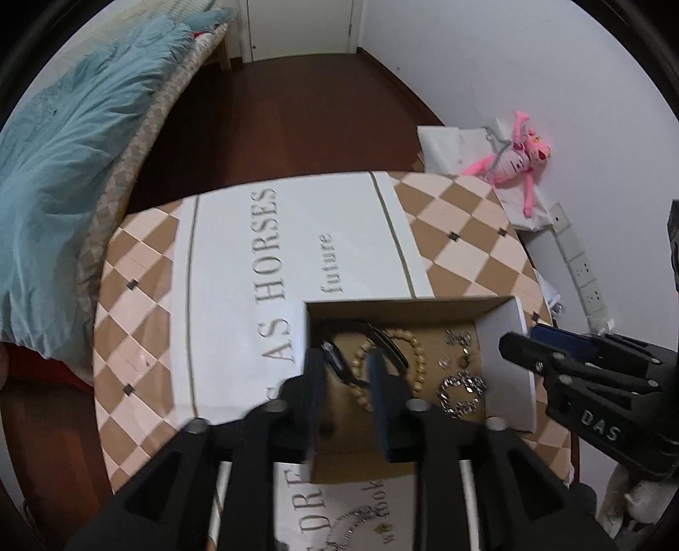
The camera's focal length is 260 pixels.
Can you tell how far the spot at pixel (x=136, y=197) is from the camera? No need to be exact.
Roughly 82 centimeters.
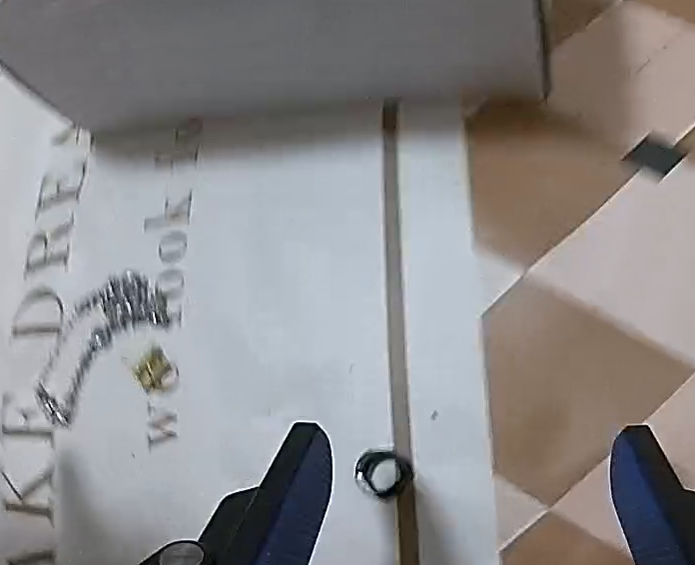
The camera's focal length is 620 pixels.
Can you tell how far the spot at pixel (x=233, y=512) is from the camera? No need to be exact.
Roughly 10 centimeters.
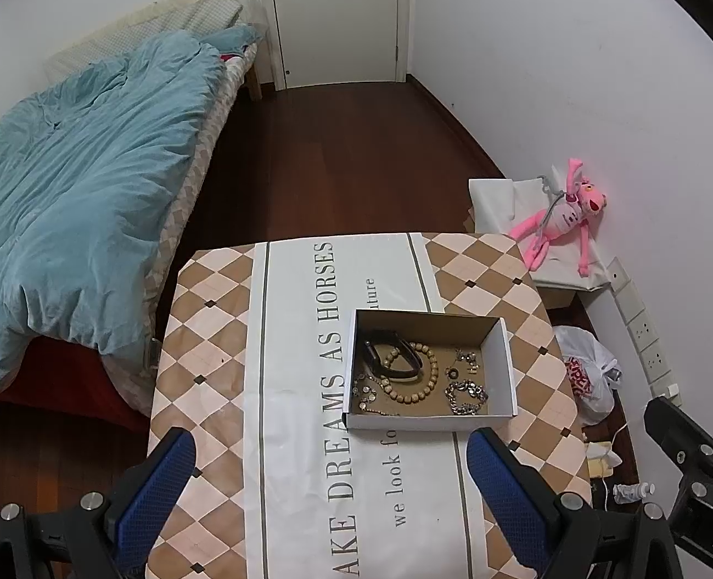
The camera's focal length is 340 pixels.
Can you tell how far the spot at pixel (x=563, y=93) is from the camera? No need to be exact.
Roughly 79 centimeters.
